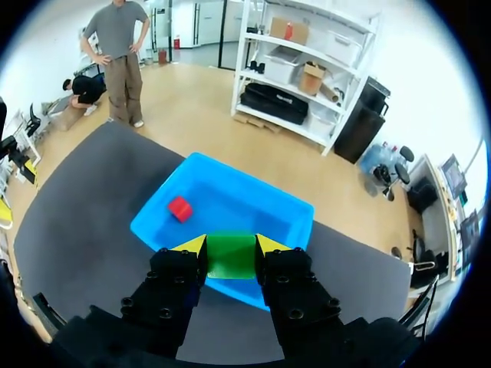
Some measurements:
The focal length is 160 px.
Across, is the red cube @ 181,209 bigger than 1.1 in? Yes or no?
Yes.
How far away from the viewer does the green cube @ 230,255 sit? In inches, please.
4.0 in.
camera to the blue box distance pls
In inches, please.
11.7 in.
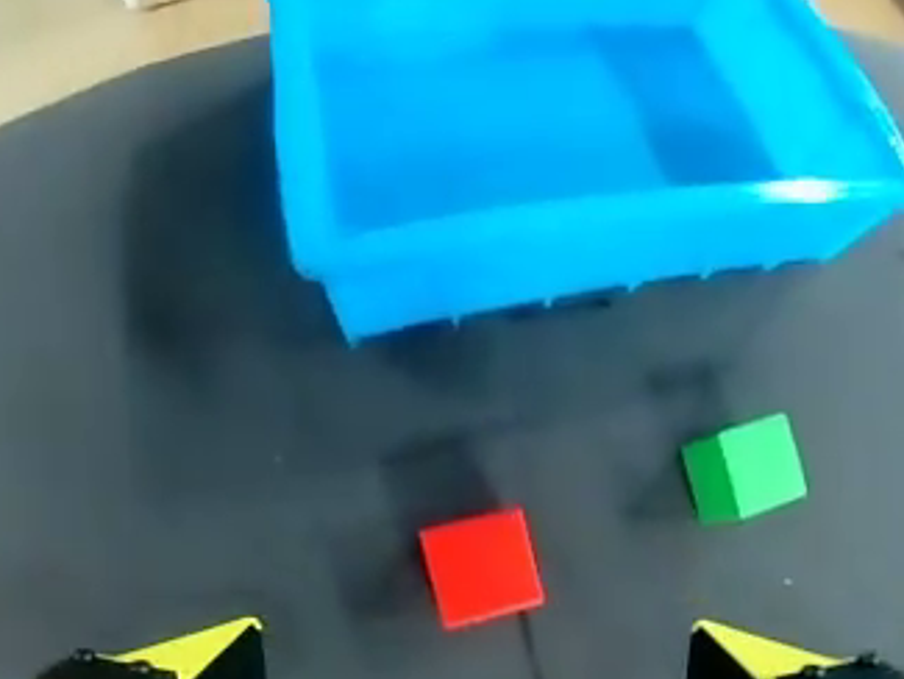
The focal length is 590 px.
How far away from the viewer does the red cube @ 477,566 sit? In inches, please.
6.4 in.
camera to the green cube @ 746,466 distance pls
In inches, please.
6.9 in.
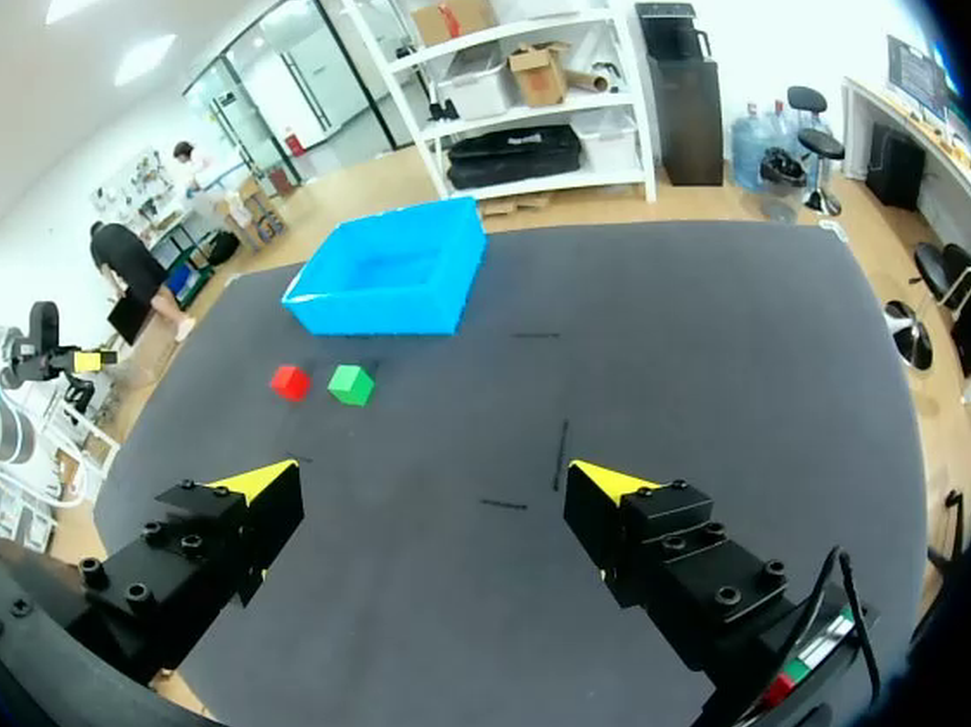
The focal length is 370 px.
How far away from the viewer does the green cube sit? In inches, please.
14.0 in.
